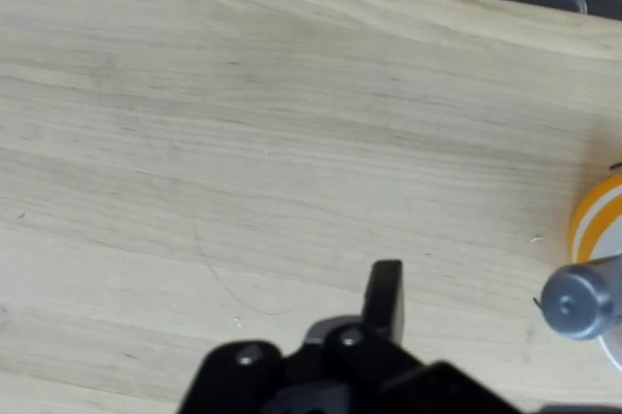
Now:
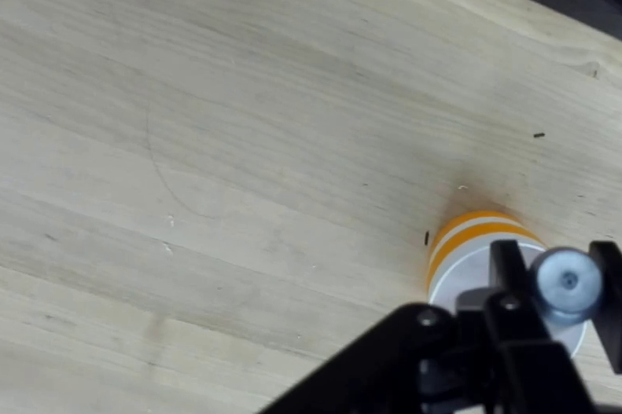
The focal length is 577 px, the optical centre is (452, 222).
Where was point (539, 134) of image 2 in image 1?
[615, 165]
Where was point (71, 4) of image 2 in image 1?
[101, 126]
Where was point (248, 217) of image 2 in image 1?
[312, 307]
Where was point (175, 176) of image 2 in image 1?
[233, 278]
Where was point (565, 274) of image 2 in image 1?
moved
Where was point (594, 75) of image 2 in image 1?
out of view
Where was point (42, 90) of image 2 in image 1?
[92, 217]
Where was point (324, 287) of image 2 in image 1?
hidden
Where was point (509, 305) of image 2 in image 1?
on the gripper
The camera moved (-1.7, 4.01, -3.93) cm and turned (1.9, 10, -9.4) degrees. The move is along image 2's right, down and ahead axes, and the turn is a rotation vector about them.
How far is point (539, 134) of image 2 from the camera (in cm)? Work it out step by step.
Match in image 1: (615, 165)
Lens distortion: small
Corrected for the turn = (615, 165) rotated by (-1.9, -10, 9.4) degrees = (516, 204)
Parallax in y = 204 - 134 = 70 px
Pixels from centre = 204 - 222 = -18 px
Depth = (focal length * move down - pixels from centre * move ahead) / parallax = (577 * 4.01 - (-18) * (-3.93)) / 70 = (2313.77 - 70.74) / 70 = 2243.03 / 70 = 32.0 cm
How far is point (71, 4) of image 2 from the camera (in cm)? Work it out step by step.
Match in image 1: (101, 126)
Lens distortion: small
Corrected for the turn = (101, 126) rotated by (-1.9, -10, 9.4) degrees = (-28, 62)
Parallax in x = -28 - 71 = -99 px
Pixels from centre = -28 - 452 = -480 px
Depth = (focal length * move right - pixels from centre * move ahead) / parallax = (577 * (-1.7) - (-480) * (-3.93)) / (-99) = (-980.9 - 1886.4) / (-99) = -2867.3 / (-99) = 29.0 cm
